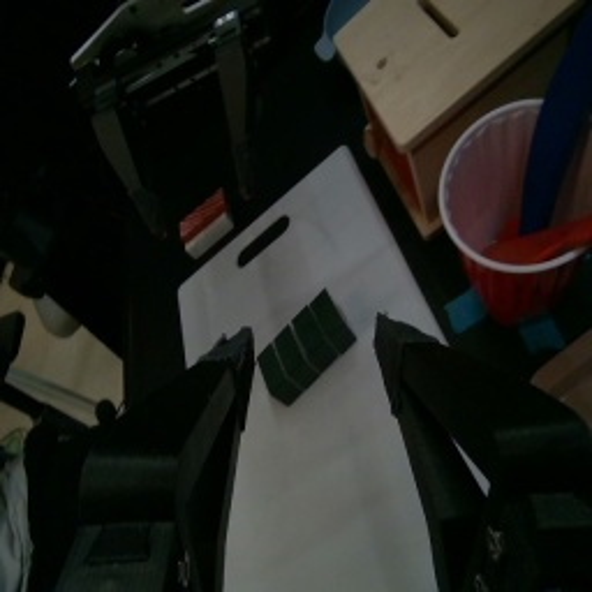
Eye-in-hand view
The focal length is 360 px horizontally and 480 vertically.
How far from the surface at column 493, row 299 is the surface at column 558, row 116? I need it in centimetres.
about 9.6 cm
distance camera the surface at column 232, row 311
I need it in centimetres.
about 47.1 cm
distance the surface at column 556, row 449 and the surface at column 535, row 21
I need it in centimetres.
about 28.0 cm
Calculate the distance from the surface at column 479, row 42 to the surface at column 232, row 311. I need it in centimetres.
about 33.7 cm
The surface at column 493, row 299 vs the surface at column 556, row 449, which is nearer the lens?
the surface at column 556, row 449
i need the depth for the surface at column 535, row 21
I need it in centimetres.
about 25.7 cm
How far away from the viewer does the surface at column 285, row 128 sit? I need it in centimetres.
about 55.9 cm
